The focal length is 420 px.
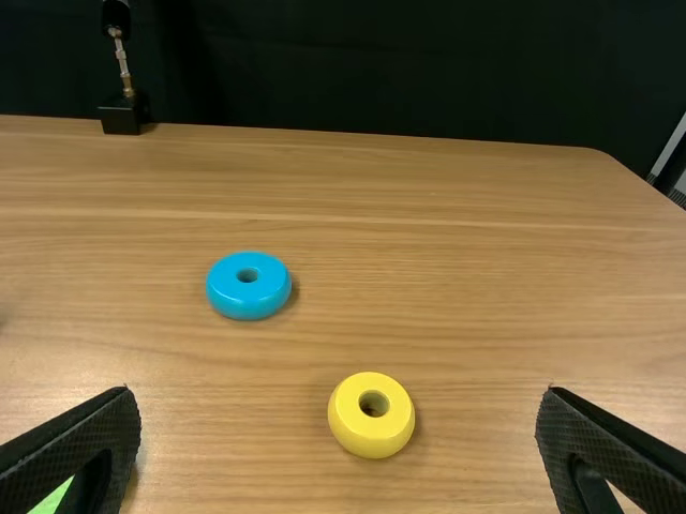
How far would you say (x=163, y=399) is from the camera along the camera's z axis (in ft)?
0.807

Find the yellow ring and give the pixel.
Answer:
[371,417]

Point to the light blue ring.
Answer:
(249, 286)

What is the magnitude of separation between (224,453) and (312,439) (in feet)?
0.158

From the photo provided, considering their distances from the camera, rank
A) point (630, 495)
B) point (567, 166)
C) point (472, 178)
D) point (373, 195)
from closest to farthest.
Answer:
point (630, 495) < point (373, 195) < point (472, 178) < point (567, 166)

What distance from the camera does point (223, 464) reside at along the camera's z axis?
0.219 meters

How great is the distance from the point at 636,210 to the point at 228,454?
514 millimetres

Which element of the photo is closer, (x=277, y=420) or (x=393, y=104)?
(x=277, y=420)

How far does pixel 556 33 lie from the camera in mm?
619

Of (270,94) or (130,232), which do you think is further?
(270,94)

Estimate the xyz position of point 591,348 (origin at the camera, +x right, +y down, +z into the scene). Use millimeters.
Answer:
(190, 67, 307)

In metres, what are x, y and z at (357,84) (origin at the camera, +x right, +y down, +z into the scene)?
(0.034, -0.280, 0.663)

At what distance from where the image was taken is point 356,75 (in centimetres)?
65.6

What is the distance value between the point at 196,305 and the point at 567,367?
270 mm

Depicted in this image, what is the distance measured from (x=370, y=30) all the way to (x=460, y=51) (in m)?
0.143

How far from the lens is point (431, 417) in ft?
0.825

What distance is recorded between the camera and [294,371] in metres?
0.270

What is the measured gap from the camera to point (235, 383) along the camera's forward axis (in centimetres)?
25.9

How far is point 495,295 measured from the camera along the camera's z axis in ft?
1.135
